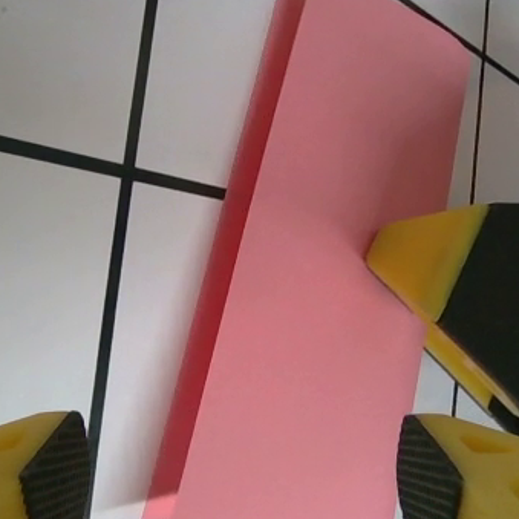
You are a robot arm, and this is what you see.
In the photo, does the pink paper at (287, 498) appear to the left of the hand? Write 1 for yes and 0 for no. 0
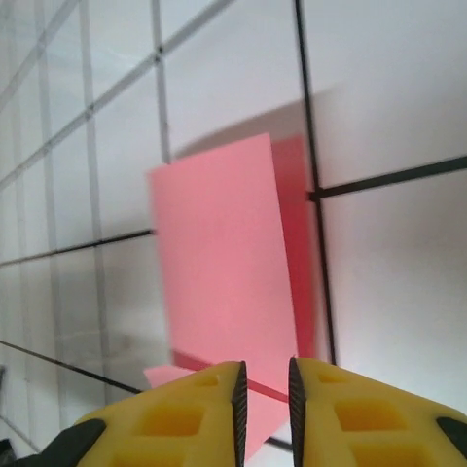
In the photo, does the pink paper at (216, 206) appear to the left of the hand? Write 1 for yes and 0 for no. 1
